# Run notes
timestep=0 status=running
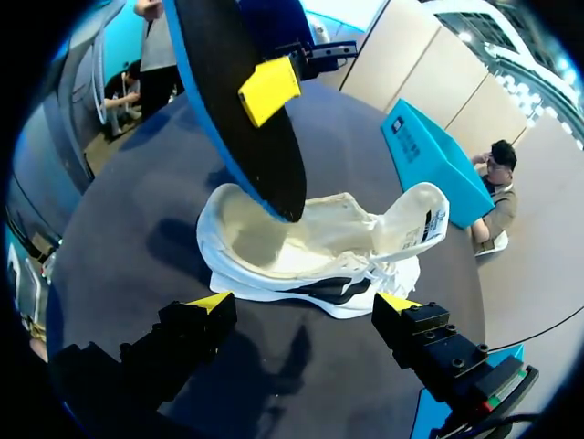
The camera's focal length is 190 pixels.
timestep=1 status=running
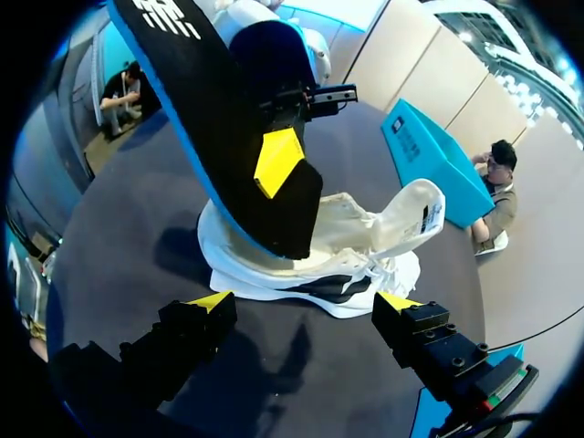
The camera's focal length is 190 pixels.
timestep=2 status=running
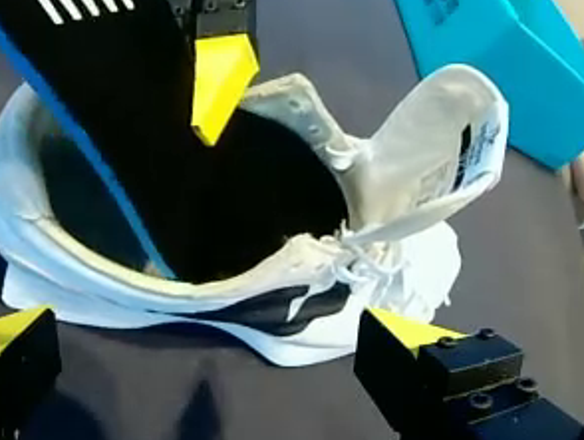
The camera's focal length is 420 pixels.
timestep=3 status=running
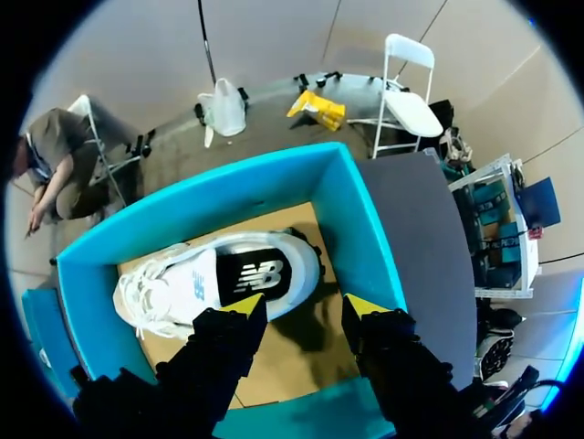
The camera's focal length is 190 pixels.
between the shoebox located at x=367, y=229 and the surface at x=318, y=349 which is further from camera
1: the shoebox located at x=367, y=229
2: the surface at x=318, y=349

2

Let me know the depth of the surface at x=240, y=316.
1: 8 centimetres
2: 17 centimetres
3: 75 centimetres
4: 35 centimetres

1

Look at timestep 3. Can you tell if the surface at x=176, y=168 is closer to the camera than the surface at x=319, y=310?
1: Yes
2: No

2

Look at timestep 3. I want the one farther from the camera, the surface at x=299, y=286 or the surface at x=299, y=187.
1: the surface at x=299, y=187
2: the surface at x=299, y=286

1

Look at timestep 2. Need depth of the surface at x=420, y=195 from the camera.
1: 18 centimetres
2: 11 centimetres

1

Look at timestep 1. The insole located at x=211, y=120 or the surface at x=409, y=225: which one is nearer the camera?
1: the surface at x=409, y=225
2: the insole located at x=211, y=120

2

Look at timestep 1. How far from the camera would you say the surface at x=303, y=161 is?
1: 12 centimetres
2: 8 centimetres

1

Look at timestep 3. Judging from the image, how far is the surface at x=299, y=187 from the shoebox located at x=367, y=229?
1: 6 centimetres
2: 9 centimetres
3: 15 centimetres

2

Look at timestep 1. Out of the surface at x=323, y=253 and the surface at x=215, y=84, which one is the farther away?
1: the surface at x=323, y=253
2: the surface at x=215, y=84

1

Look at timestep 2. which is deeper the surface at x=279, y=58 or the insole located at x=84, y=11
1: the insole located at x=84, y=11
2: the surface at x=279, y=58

2

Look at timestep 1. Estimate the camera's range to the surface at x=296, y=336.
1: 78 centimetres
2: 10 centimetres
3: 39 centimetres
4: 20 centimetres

4

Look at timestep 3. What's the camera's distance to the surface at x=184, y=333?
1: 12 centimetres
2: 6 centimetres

1

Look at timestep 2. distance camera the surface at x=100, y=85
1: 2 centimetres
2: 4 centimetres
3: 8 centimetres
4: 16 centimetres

3

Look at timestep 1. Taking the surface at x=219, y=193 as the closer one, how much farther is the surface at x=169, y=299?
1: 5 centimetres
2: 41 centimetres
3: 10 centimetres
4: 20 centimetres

3

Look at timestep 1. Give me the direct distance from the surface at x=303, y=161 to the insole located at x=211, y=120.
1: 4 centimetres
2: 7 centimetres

2

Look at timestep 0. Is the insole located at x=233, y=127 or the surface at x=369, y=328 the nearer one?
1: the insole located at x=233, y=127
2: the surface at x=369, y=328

1

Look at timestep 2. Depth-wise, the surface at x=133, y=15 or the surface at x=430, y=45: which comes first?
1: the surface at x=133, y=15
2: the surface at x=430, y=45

1

